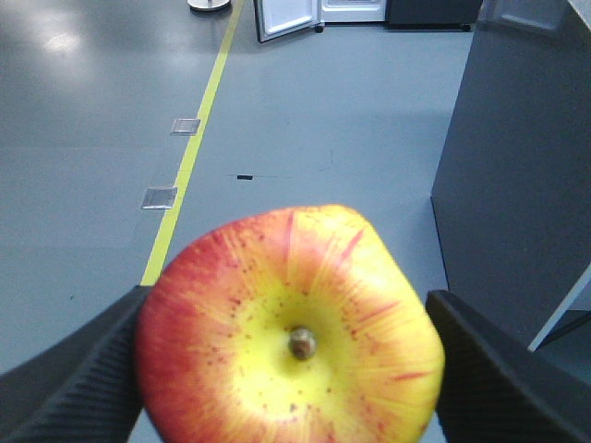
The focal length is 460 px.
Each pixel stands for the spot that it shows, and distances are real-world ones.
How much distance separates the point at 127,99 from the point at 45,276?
1009mm

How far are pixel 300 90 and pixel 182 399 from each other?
2.168 metres

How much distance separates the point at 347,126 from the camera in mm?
1977

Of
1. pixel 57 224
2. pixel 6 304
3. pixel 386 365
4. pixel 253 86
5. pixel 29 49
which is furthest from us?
pixel 29 49

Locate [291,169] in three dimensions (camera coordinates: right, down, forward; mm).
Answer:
(-14, -154, 1817)

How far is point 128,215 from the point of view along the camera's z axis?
169.2 centimetres

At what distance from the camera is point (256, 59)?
239.3 cm

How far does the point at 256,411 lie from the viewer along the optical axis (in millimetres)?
96

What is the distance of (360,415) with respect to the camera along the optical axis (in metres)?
0.095

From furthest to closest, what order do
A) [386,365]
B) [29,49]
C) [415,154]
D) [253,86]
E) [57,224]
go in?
1. [29,49]
2. [253,86]
3. [415,154]
4. [57,224]
5. [386,365]

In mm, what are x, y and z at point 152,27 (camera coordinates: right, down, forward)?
(-837, -1069, 2703)

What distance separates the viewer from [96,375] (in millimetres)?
85

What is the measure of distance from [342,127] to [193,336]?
75.82 inches

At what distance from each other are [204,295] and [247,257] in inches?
0.50

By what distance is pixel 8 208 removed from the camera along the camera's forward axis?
1748mm

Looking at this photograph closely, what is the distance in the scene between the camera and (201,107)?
6.989ft

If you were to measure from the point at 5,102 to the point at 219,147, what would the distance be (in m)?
1.170

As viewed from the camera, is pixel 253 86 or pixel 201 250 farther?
pixel 253 86

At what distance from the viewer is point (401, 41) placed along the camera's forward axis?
2.448 meters

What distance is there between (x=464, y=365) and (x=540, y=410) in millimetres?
25

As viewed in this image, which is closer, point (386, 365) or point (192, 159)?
point (386, 365)

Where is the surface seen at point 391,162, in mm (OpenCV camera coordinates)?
(384, -180, 1815)

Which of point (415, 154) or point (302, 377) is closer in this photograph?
point (302, 377)
